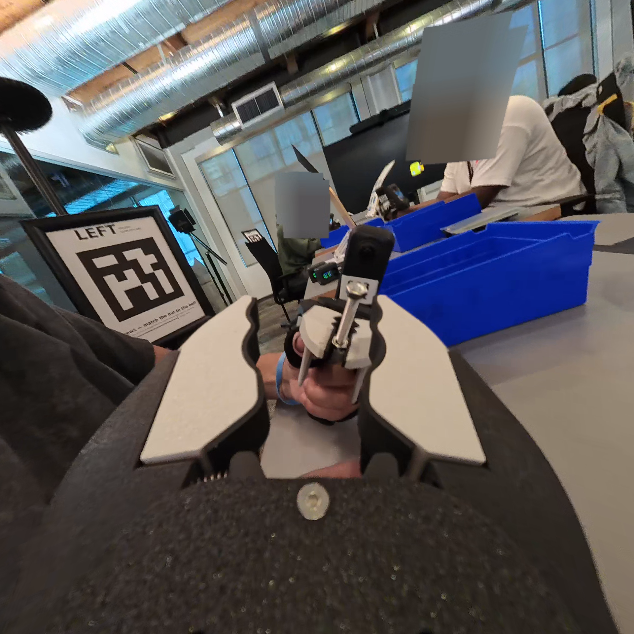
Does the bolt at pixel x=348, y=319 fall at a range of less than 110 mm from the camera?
No

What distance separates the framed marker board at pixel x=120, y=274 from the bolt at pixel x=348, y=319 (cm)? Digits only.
60.1

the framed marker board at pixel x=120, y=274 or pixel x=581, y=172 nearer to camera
framed marker board at pixel x=120, y=274

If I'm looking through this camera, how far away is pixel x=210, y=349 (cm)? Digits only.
9.0

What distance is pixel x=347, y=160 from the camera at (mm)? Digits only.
3611

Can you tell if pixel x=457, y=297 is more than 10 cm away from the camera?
Yes

